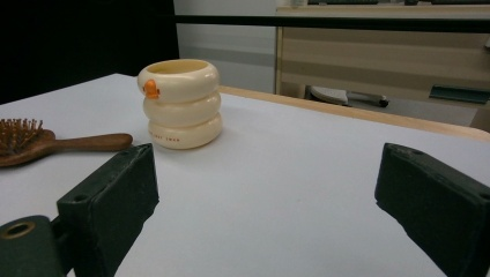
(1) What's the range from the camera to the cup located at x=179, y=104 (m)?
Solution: Close to 0.298 m.
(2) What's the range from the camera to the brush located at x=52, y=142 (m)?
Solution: Close to 0.320 m.
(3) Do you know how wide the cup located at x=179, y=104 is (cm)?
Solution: roughly 9.5 cm
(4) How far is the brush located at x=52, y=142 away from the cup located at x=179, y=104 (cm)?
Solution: Around 17.7 cm, point to point.
